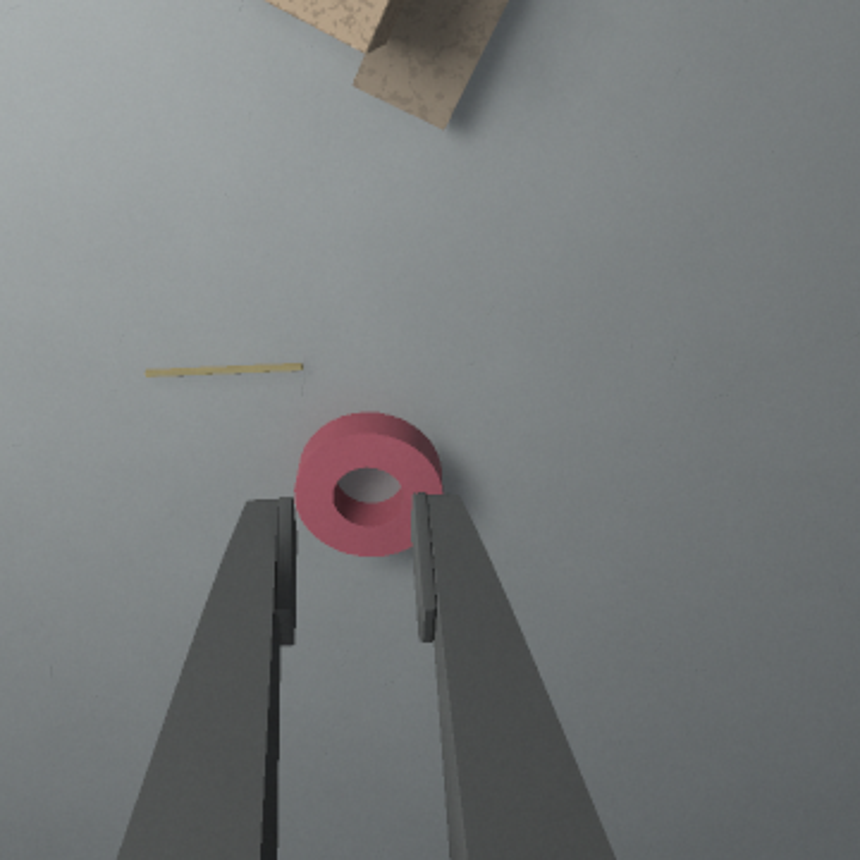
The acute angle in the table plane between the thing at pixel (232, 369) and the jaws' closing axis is 3 degrees.
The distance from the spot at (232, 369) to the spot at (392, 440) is 3.0 in.
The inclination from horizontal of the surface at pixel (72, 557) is 0 degrees.
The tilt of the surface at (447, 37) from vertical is 90 degrees.
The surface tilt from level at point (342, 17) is 9 degrees.
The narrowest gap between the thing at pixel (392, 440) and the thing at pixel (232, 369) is 1.1 in.
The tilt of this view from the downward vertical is 30 degrees.
